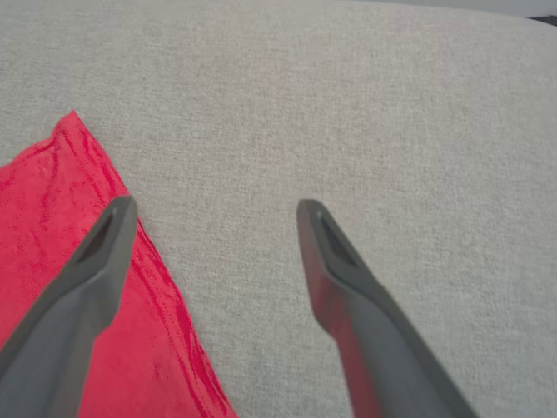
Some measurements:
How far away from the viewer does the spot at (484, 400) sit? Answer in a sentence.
Seen from the camera, the spot at (484, 400) lies at a depth of 24.5 cm.
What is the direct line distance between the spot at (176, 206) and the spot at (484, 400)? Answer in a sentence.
A straight line from the spot at (176, 206) to the spot at (484, 400) would be 20.2 cm long.
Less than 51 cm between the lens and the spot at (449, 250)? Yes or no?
yes
